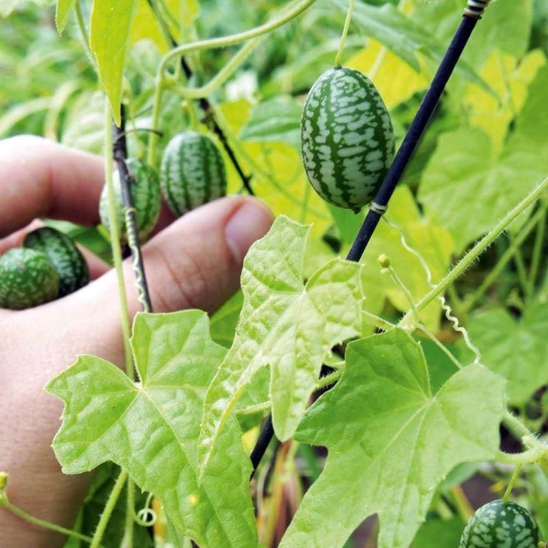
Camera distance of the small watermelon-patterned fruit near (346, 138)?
Around 20.9 cm
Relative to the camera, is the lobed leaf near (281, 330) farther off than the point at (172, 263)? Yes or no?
No
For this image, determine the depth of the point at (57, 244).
Around 29.7 cm
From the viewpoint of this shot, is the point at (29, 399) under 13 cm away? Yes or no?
No
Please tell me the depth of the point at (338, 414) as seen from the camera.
Around 20.7 cm
